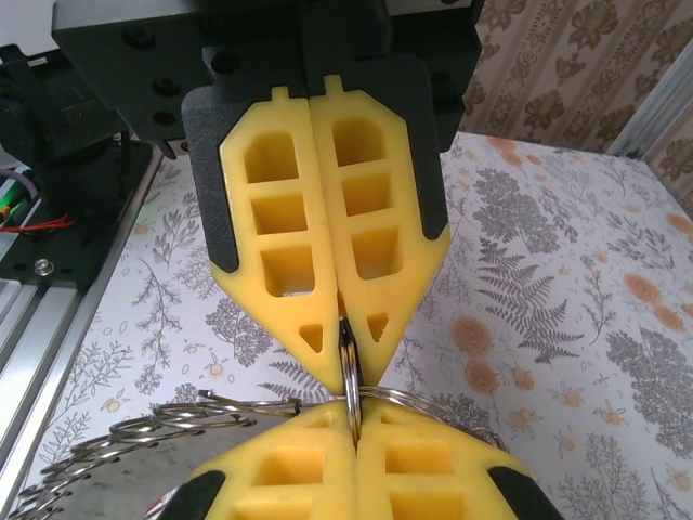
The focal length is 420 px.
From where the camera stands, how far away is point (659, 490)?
323 millimetres

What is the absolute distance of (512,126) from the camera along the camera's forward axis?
0.718 meters

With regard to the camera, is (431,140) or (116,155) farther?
(116,155)

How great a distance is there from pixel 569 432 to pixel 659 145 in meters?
0.599

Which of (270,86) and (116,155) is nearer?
(270,86)

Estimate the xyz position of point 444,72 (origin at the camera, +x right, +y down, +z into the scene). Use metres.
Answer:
(0.028, -0.055, 0.124)

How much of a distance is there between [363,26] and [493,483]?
0.088 meters

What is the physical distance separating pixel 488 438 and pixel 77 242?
38.1cm

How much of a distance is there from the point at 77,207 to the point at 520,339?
42.2 cm

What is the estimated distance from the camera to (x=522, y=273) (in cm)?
45.5

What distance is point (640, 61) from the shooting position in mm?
640

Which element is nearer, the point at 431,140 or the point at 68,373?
the point at 431,140

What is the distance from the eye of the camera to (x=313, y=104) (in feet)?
0.295

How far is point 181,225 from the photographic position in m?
0.411

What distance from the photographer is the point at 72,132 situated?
0.310 m

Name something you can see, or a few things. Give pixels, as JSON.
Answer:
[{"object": "keyring", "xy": [348, 366]}]

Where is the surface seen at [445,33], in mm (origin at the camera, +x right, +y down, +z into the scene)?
(27, -64, 119)

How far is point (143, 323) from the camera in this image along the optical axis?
13.27 inches
